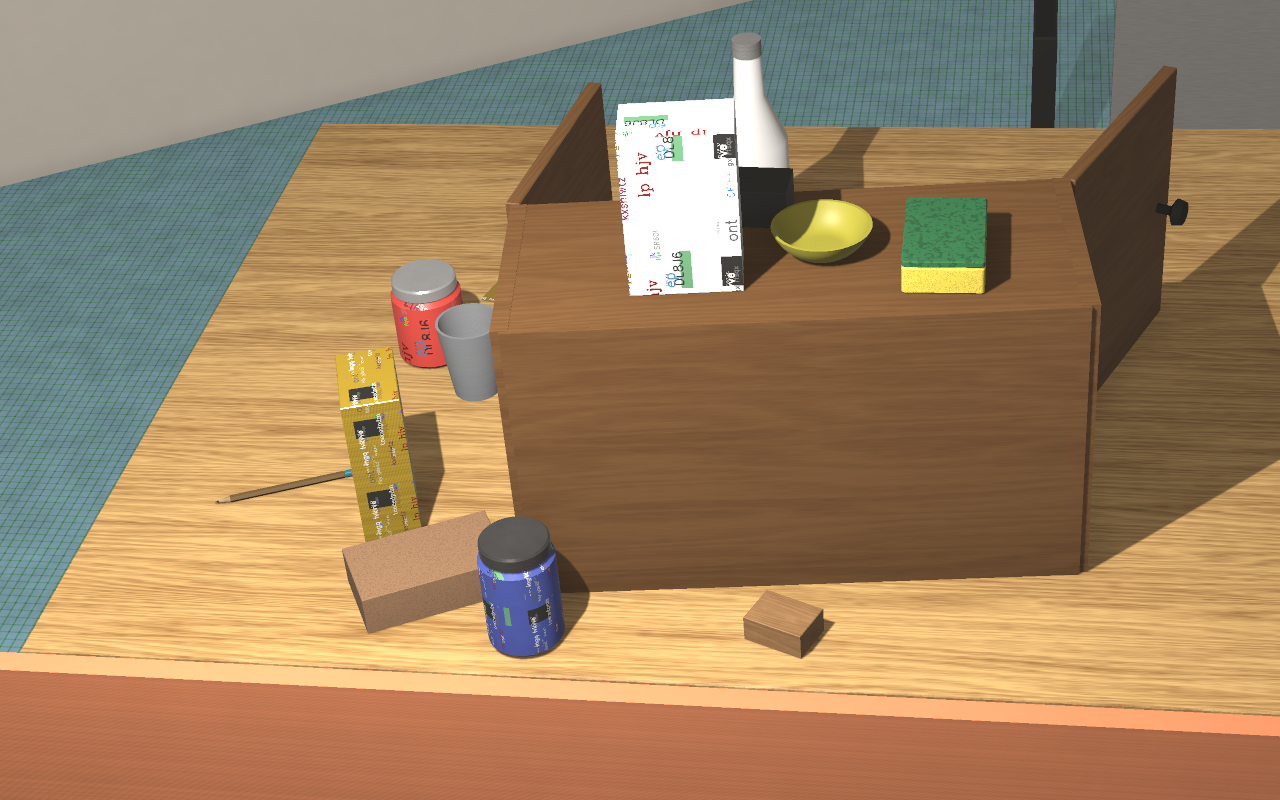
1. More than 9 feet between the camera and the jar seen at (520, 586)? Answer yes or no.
No.
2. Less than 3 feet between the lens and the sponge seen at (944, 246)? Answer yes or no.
No.
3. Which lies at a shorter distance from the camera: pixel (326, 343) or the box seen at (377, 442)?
The box seen at (377, 442).
